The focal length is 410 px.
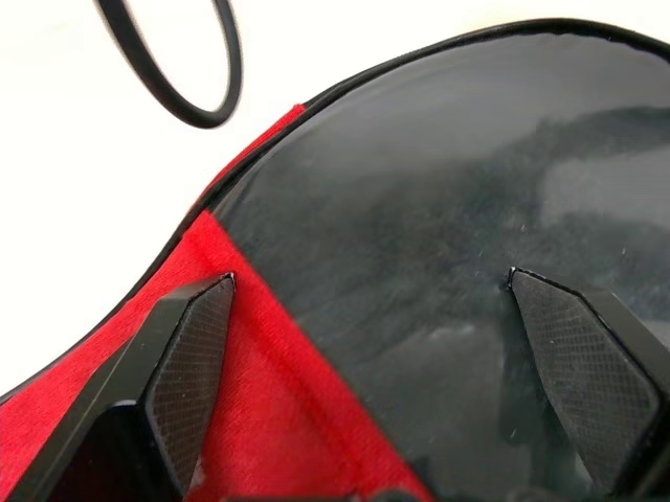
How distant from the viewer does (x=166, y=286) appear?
11.2 centimetres

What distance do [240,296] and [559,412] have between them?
7.5cm

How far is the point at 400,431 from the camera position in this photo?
0.293 ft

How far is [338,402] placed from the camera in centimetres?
9.2

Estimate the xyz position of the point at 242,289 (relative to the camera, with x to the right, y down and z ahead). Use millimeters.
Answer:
(-22, 10, 105)

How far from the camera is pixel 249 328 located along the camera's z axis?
101mm

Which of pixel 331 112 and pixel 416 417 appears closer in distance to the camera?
pixel 416 417

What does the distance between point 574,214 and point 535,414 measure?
0.064 m

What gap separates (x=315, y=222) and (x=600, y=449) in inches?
3.10

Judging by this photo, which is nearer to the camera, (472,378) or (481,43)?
(472,378)

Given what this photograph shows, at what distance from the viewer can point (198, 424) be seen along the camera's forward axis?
0.253 feet

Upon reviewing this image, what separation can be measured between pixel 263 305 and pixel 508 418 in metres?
0.062

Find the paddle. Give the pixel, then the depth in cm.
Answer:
[450,263], 10.9 cm

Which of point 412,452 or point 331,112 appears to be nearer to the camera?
point 412,452

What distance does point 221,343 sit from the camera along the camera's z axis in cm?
9.2

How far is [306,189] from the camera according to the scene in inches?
4.61

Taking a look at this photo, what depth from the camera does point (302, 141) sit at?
4.92 inches

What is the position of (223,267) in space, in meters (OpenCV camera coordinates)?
(-0.028, 0.004, 0.108)
